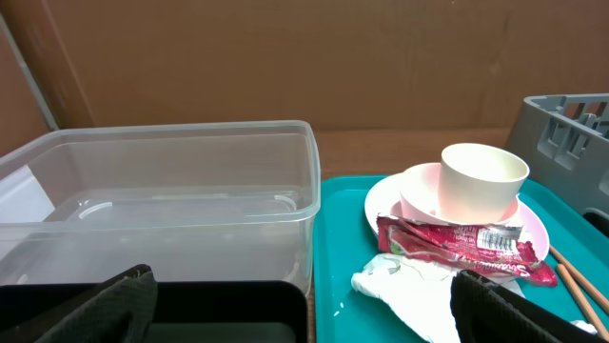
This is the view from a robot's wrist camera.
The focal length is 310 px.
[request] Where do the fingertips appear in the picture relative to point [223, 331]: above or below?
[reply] above
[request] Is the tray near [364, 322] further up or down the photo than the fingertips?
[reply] down
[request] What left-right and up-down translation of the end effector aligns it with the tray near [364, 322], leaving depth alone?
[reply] right 5.0 centimetres, down 15.3 centimetres
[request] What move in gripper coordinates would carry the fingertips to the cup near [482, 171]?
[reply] right 17.4 centimetres, down 5.9 centimetres, forward 20.1 centimetres
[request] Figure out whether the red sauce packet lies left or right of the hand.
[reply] right
